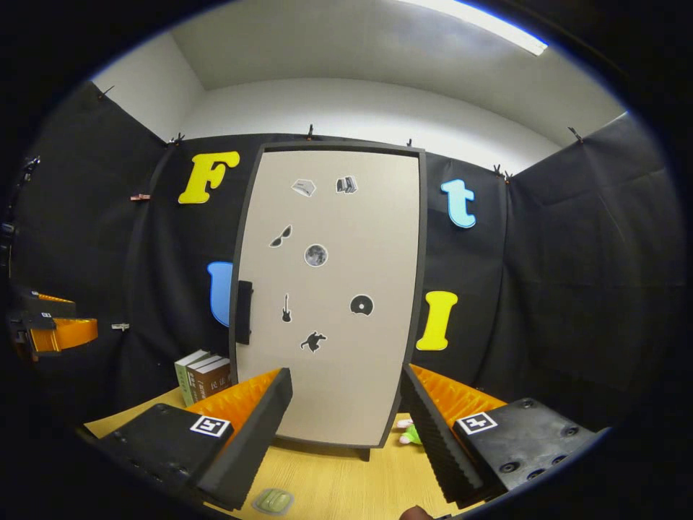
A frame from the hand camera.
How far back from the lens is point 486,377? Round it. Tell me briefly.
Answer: 37cm from the camera.
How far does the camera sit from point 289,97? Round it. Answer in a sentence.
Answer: It's roughly 61cm from the lens.
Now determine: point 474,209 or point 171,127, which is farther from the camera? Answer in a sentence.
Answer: My answer is point 171,127.
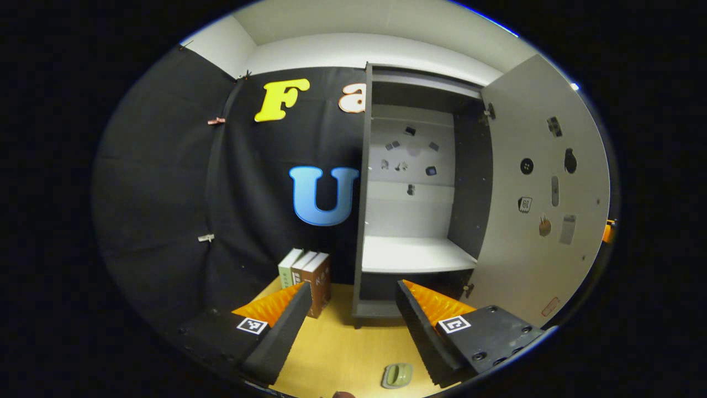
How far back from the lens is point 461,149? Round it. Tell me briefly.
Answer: 58cm from the camera.
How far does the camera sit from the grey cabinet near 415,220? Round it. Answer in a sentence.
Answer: It's roughly 70cm from the lens.
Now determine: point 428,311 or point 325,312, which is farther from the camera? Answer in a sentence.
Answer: My answer is point 325,312.
